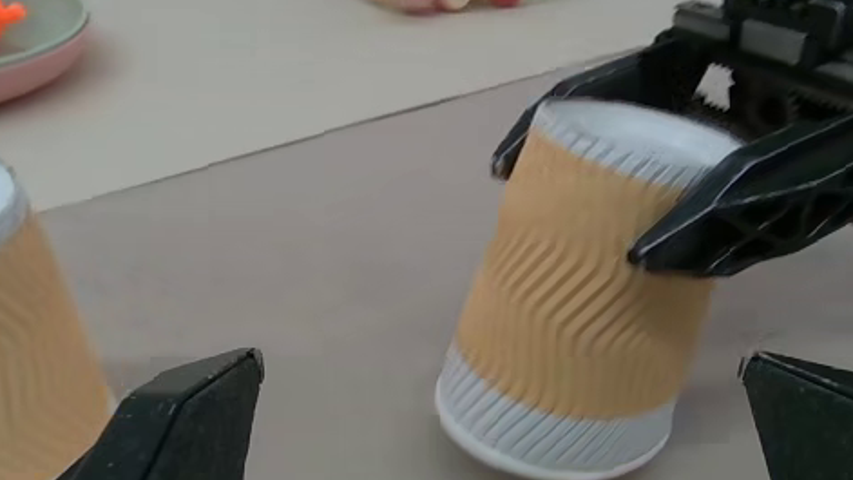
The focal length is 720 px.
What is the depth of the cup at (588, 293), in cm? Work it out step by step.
Physical size ≈ 10.5 cm
Edge pixels: (532, 478), (645, 109)
Size in the image = sqrt((645 - 532)^2 + (478 - 109)^2) = 386 px
Depth = focal length * physical size / size in the image = 720 * 10.5 / 386 = 19.6 cm
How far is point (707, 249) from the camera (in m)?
0.16
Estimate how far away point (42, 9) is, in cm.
45.0
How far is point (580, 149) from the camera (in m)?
0.17
